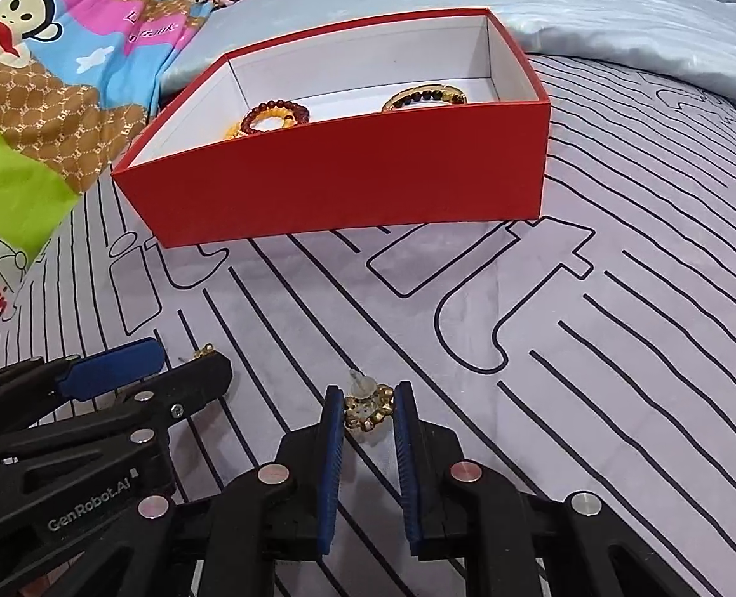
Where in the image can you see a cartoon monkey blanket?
(18, 14)

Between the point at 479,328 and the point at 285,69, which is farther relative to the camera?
the point at 285,69

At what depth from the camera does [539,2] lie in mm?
326

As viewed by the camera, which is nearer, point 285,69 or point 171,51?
point 285,69

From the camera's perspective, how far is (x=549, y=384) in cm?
13.5

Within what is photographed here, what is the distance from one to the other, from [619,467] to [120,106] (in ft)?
1.968

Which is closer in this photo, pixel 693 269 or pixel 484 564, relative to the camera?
pixel 484 564

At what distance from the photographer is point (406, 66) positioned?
0.284 metres

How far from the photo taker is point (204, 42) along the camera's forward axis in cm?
46.0

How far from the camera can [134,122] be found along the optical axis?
1.316ft

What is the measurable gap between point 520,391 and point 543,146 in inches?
3.99

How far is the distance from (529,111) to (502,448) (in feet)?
0.421

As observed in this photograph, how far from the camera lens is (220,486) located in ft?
0.453

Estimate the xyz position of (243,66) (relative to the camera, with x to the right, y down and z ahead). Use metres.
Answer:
(-0.110, -0.205, 0.292)

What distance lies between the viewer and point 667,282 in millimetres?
143

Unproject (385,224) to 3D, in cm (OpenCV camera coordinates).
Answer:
(0.9, -3.8, 19.7)

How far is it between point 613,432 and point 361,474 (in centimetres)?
9.4

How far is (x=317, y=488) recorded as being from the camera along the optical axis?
0.244ft
